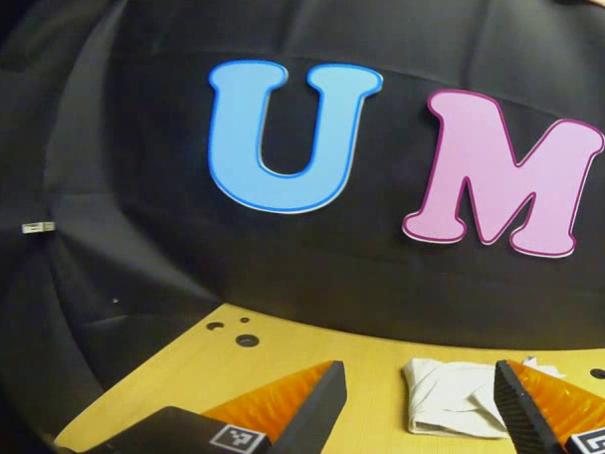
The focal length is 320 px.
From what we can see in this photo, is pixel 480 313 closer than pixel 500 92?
No

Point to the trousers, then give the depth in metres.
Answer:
(450,394), 0.472 metres

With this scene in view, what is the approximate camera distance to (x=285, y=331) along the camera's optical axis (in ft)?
2.472

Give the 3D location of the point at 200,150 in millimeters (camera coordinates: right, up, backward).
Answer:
(-203, 155, -572)

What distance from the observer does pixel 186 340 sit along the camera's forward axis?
67.8 cm

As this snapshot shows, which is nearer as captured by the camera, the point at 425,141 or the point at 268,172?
the point at 425,141

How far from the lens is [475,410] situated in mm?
419

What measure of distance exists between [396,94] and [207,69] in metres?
0.365

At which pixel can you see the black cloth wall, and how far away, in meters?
[425, 297], 0.564 meters

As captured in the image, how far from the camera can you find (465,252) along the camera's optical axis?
0.500 meters

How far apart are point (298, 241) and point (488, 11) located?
1.964ft

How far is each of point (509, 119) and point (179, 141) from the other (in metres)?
0.605

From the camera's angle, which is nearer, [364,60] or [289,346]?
[364,60]

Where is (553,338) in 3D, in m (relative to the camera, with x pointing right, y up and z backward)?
(0.543, -0.306, -0.516)

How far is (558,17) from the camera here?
1.068ft

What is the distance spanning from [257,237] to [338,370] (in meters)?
0.496

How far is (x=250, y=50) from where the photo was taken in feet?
1.638

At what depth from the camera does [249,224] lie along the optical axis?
0.600 meters

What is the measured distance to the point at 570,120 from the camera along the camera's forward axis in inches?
14.79
